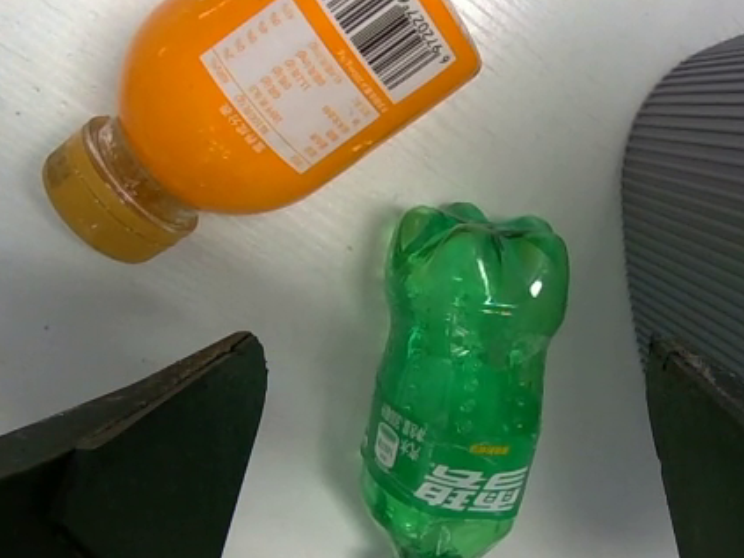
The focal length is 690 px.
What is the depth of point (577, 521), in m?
0.318
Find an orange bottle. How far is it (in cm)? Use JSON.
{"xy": [317, 37], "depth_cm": 16.2}
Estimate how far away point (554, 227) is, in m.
0.275
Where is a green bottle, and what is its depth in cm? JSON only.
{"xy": [477, 287], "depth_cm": 21.3}
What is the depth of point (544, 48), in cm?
25.4
